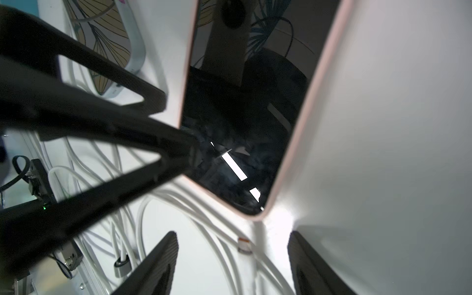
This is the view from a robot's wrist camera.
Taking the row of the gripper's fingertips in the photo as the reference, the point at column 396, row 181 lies above it.
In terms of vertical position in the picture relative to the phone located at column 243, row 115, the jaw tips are further down.
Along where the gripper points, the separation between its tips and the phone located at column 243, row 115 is 33 mm.
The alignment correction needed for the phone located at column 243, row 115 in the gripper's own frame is 5 mm right and 59 mm up.
